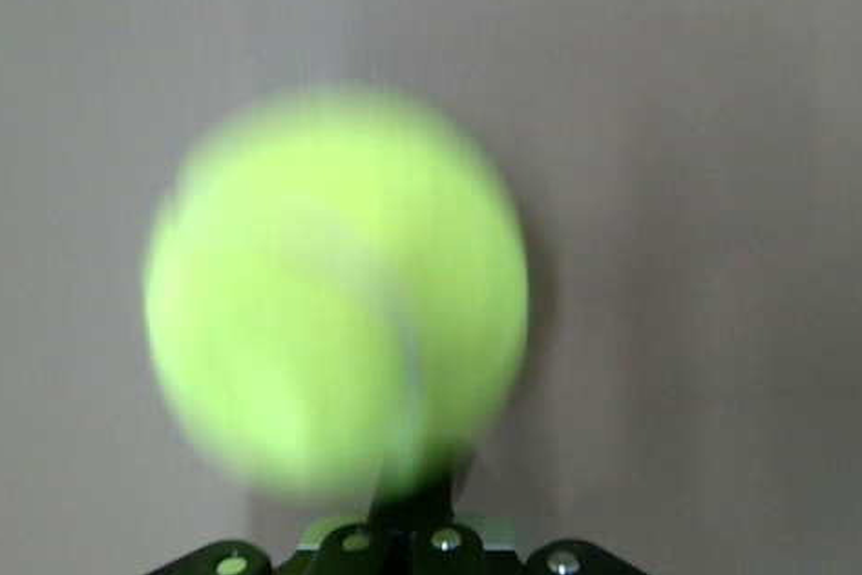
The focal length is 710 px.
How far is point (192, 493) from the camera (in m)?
0.161
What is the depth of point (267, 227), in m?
0.146
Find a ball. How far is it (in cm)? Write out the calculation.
Position in the image: (336, 287)
Edges: (145, 311), (524, 274)
Span in the image = sqrt((524 - 145)**2 + (311 - 274)**2) = 381 px
Real span ~ 8.3 cm
Distance from the camera = focal length * real span / span in the image = 710 * 8.3 / 381 = 15.5 cm
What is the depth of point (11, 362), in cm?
16.2
